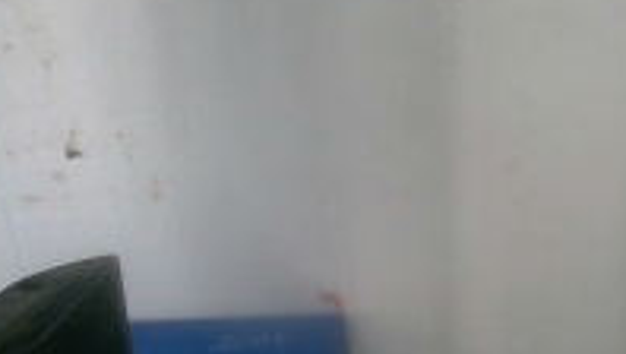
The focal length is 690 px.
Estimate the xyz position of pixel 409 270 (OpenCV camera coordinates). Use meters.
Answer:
(0.045, 0.043, 0.311)

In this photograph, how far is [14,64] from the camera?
0.330m

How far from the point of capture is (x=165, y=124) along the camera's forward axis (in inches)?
12.63

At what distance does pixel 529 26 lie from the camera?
0.281 m

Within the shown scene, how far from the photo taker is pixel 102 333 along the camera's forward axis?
8.4cm

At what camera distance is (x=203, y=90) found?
314 millimetres

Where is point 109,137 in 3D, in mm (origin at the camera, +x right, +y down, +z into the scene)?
(-90, -17, 328)

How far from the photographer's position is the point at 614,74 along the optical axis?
0.277 meters

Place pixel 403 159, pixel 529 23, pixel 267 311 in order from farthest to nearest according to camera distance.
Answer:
pixel 267 311 → pixel 403 159 → pixel 529 23

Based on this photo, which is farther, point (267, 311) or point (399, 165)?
point (267, 311)

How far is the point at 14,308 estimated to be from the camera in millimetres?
77

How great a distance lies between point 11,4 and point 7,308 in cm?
27.9

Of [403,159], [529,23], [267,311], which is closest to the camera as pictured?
[529,23]

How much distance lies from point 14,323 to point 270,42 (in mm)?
242

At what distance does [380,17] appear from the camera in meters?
0.293

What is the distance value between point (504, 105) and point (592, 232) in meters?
0.068

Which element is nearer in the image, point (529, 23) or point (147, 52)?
point (529, 23)

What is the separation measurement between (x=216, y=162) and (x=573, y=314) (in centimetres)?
17.7

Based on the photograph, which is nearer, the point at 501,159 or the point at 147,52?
the point at 501,159

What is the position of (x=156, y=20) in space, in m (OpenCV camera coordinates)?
(-0.065, -0.065, 0.313)

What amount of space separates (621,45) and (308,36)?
0.129 metres

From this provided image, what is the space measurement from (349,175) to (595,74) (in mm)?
113

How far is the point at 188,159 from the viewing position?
12.67 inches
